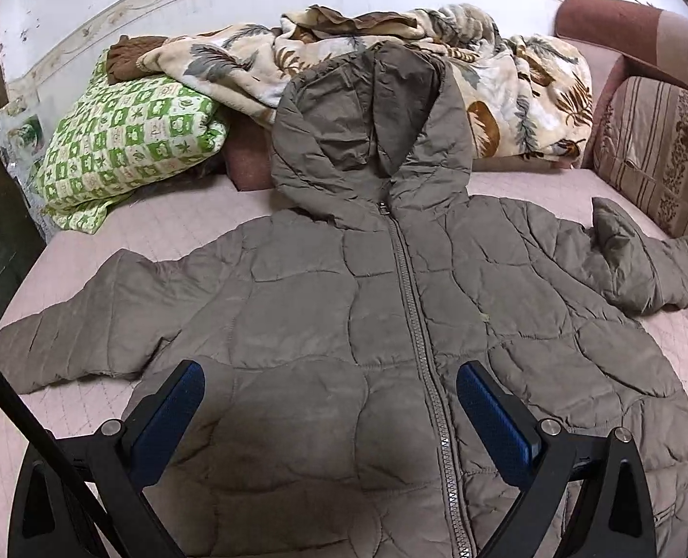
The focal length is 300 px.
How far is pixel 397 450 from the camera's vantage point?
6.44 inches

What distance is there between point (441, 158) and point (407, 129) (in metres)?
0.08

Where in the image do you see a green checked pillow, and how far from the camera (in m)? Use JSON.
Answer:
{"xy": [123, 141], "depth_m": 0.373}

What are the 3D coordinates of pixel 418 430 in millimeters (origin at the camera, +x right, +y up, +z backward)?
(49, -98, -173)

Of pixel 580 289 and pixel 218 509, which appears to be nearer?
pixel 218 509

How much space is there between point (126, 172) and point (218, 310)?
390 millimetres

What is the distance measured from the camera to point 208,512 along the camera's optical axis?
0.423ft

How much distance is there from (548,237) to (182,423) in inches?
15.14

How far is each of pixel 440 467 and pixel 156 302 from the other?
274 millimetres

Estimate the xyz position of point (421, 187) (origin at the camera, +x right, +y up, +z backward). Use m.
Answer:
(0.098, 0.115, -0.358)

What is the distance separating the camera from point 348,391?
0.20 m

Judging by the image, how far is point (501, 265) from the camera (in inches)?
11.08

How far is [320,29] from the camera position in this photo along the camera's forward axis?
0.48 metres

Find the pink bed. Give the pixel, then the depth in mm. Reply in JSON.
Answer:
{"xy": [177, 222], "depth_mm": 440}

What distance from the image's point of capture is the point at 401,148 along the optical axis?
41.6 cm

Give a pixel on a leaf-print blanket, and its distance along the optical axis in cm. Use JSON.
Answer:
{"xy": [503, 81], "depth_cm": 43.2}

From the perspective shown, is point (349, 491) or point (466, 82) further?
point (466, 82)

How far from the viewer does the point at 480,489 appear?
0.440ft

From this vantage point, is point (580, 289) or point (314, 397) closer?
point (314, 397)

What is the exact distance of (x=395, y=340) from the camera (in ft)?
0.76

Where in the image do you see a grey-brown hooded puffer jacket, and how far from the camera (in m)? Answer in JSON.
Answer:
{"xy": [343, 320], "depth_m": 0.248}
